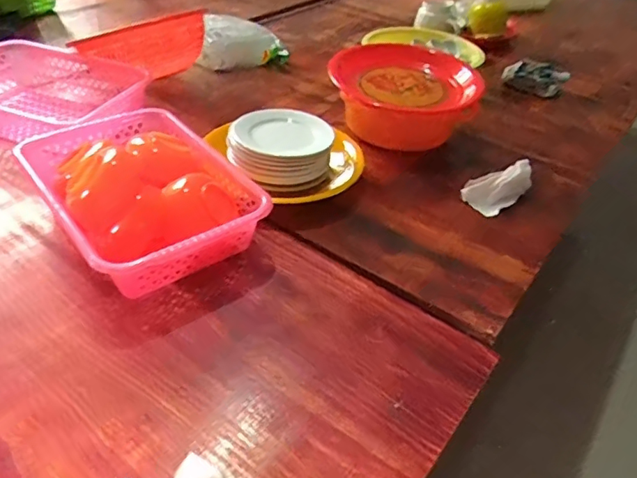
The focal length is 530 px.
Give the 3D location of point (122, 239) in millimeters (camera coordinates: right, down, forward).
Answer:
(-219, 0, 596)

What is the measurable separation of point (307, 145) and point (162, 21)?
19.49 inches

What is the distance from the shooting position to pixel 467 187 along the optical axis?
79.9cm

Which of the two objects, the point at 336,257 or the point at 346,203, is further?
the point at 346,203

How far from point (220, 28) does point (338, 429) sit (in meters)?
0.928

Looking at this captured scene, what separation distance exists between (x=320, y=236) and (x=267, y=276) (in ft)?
0.342

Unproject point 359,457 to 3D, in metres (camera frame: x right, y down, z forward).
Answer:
(0.036, 0.195, 0.476)

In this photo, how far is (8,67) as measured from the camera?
0.933 meters

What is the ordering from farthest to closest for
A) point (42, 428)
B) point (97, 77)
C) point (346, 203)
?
point (97, 77) > point (346, 203) > point (42, 428)

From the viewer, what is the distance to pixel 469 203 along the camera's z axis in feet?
2.574

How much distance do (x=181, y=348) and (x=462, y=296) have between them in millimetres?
326

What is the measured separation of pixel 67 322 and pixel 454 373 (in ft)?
1.361

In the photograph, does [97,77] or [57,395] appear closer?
[57,395]

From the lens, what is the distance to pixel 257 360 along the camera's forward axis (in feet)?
1.798

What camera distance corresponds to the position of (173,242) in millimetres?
603

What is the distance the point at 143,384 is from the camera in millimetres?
517

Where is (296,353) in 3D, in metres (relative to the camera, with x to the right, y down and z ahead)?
(-0.023, 0.120, 0.559)

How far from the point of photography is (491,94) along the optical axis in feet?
3.691

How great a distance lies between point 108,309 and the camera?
1.933ft

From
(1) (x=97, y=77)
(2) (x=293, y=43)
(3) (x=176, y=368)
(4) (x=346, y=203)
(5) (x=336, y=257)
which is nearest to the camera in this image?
(3) (x=176, y=368)

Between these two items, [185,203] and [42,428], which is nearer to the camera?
[42,428]

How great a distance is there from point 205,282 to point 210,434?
0.189 metres

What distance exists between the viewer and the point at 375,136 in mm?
874
